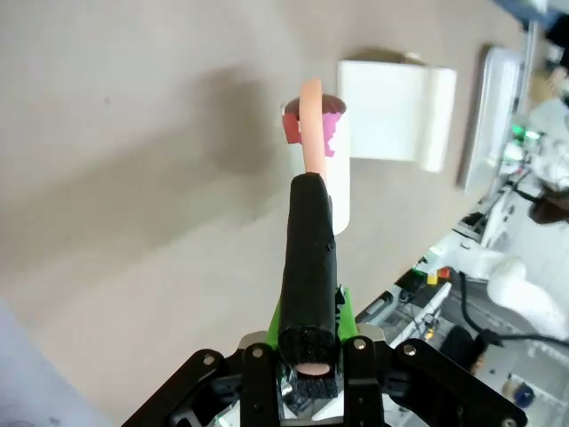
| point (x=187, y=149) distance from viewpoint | 0.223 m |
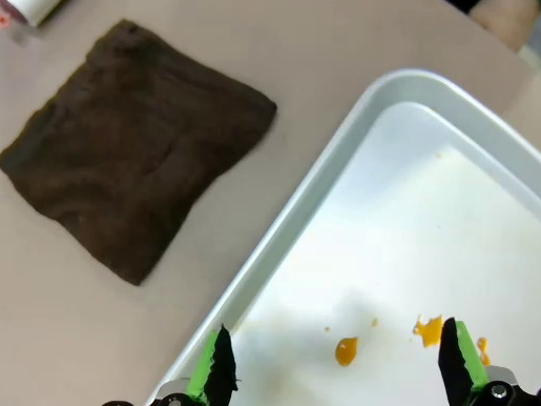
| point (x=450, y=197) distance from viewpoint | 0.254 m |
